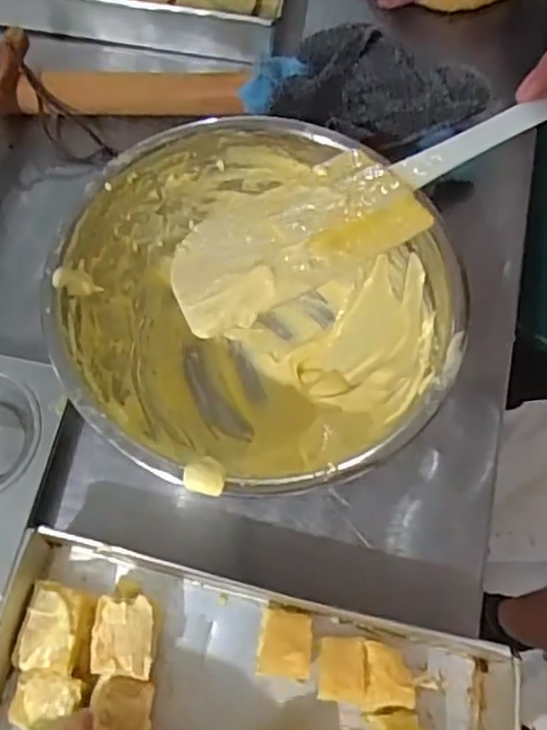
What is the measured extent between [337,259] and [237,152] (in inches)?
6.90

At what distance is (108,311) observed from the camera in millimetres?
383

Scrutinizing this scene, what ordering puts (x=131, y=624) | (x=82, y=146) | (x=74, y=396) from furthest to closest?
(x=82, y=146) > (x=131, y=624) > (x=74, y=396)

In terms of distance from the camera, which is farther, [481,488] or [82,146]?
[82,146]

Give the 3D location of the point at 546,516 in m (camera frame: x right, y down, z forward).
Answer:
(0.417, 0.230, 1.126)

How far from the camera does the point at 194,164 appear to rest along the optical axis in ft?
1.217

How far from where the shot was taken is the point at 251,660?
363 millimetres

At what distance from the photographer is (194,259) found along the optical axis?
0.741ft

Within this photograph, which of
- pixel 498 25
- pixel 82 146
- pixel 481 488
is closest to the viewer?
pixel 481 488

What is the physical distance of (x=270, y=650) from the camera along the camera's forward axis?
1.114ft

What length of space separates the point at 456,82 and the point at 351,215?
0.935 feet

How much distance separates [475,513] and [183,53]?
37.5 cm

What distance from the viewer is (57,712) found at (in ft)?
1.057

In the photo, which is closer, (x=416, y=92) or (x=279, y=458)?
(x=279, y=458)

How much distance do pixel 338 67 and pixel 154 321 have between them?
0.195m

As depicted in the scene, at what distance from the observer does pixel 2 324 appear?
415 millimetres

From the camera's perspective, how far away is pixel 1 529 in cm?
35.1

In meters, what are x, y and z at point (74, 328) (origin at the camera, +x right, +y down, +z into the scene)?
(-0.098, -0.018, 0.338)

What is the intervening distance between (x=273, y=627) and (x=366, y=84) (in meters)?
0.320

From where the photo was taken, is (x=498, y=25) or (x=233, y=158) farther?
(x=498, y=25)

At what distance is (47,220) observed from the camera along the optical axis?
450 mm

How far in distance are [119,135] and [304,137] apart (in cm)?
18.5

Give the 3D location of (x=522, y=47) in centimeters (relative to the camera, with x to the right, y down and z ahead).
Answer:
(19.2, -24.7, 54.9)
